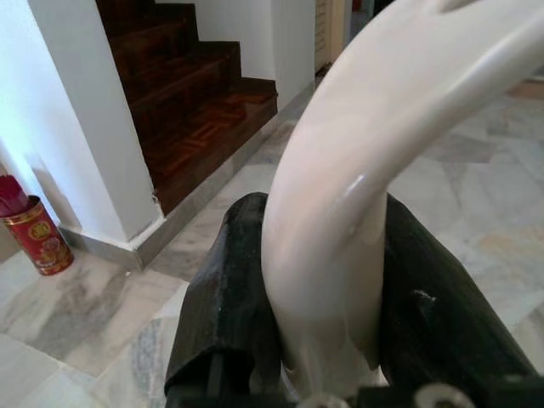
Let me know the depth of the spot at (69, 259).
39.7 inches
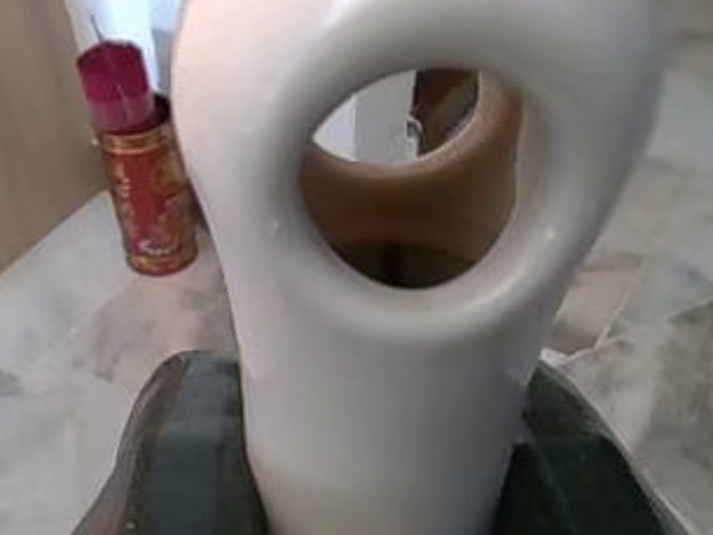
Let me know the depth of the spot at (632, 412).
41.7 inches
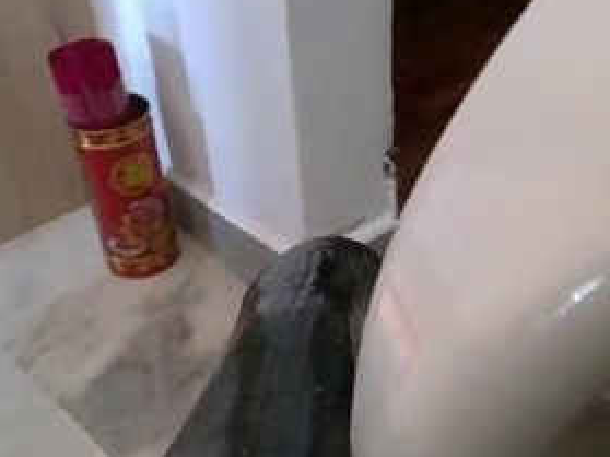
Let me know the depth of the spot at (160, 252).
44.9 inches
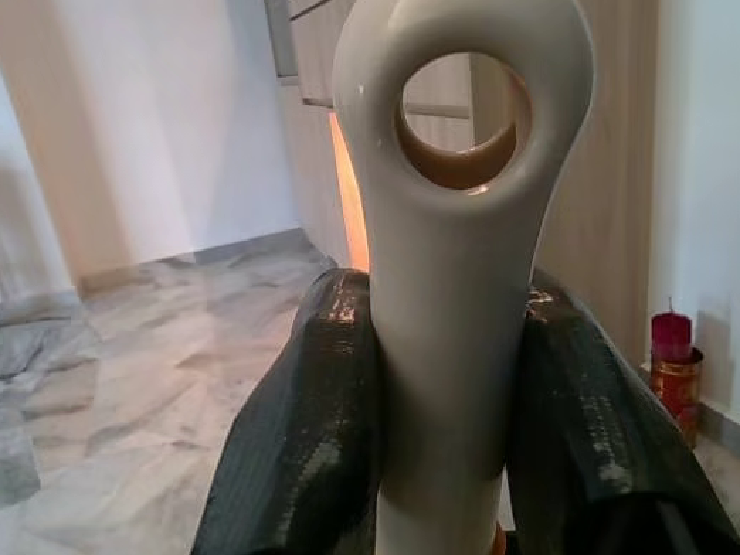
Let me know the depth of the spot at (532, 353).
2.9 inches
